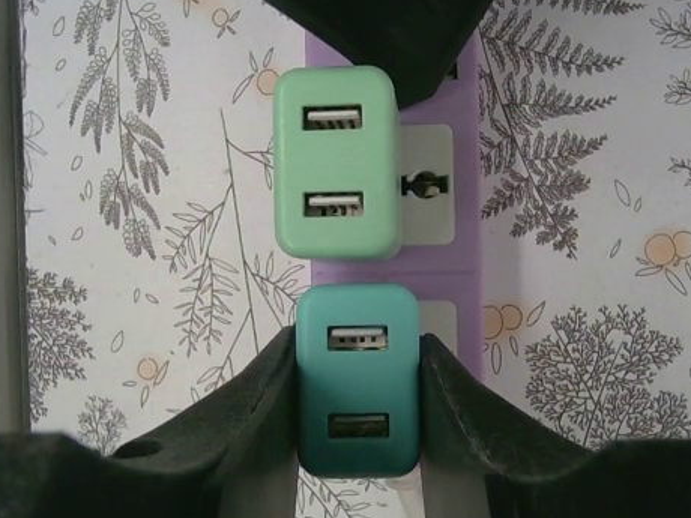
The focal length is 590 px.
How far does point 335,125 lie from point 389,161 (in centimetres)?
1.4

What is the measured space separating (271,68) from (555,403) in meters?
0.147

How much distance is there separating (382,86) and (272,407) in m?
0.069

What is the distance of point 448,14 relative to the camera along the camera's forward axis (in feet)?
0.429

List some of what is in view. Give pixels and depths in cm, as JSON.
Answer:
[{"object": "pale green square USB plug", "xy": [335, 165], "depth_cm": 12.2}, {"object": "dark teal square USB plug", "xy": [356, 428], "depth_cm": 12.0}]

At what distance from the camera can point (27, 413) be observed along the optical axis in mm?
214

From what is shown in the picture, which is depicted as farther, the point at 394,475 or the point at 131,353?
the point at 131,353

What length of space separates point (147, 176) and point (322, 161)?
0.106m

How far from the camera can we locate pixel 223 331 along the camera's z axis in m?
0.204

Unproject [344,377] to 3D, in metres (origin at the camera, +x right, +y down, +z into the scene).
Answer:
(0.000, 0.024, 0.121)

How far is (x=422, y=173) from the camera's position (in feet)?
0.534

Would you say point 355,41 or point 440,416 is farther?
point 355,41

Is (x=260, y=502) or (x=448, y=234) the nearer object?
(x=260, y=502)

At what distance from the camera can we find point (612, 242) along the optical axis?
188 mm

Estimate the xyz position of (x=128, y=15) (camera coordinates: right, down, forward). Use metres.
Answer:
(-0.075, -0.084, 0.208)

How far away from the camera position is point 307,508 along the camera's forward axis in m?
0.201

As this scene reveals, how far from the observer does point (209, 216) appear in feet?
0.671

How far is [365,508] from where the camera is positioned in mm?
199
